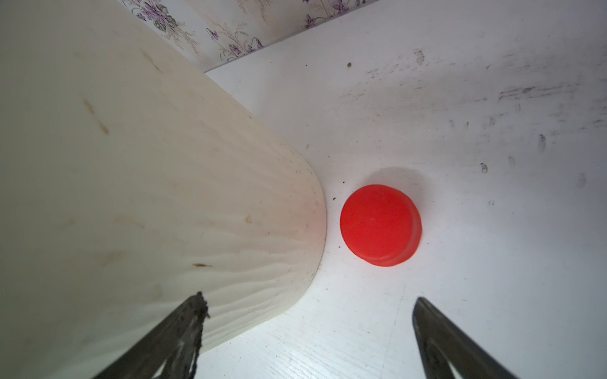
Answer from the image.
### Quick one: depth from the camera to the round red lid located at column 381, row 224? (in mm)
183 mm

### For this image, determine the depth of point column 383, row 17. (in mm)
268 mm

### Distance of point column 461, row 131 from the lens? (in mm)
195 mm

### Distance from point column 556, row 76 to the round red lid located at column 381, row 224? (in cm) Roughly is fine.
18 cm

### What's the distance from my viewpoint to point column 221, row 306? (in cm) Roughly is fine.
13 cm

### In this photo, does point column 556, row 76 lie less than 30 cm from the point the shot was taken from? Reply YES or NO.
YES

